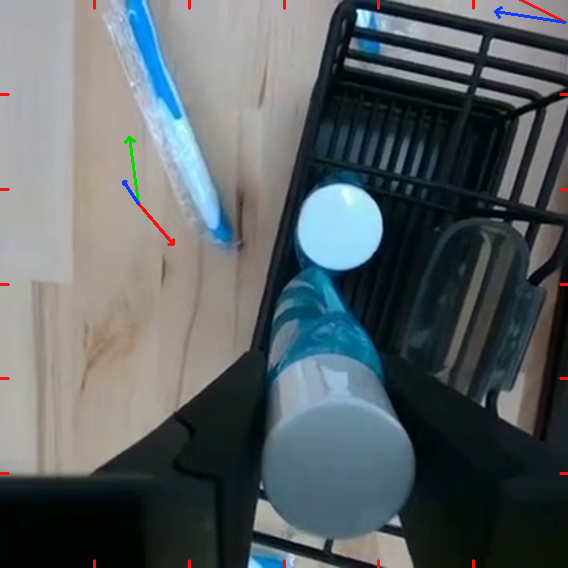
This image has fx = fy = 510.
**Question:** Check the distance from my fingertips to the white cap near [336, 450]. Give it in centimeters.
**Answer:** 3.6 cm

